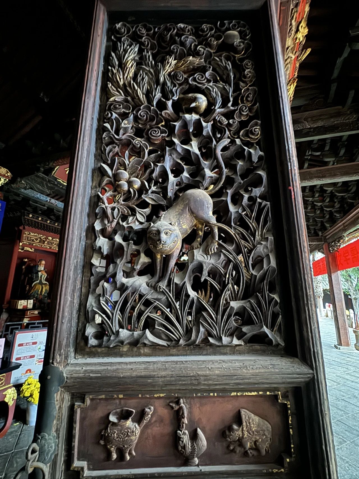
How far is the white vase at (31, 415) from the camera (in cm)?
281.6
